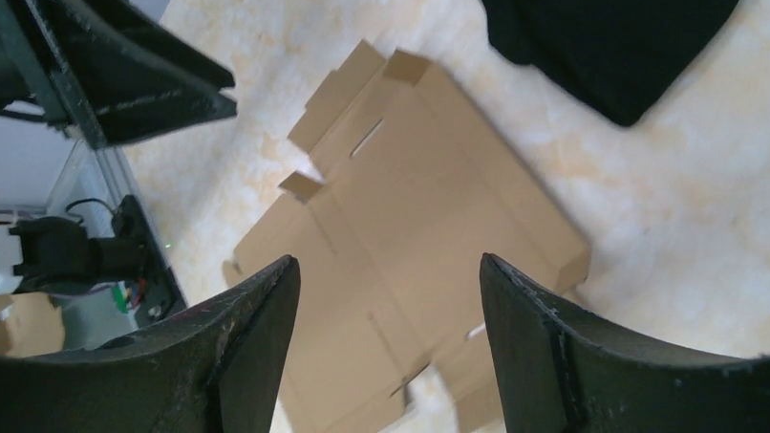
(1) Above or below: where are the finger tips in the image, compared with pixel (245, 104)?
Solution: In the image, the finger tips are below pixel (245, 104).
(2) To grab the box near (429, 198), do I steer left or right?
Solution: I'd say right.
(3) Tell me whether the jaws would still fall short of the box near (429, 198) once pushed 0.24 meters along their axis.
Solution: Nope.
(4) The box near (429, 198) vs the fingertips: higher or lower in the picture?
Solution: The box near (429, 198) is higher in the picture.
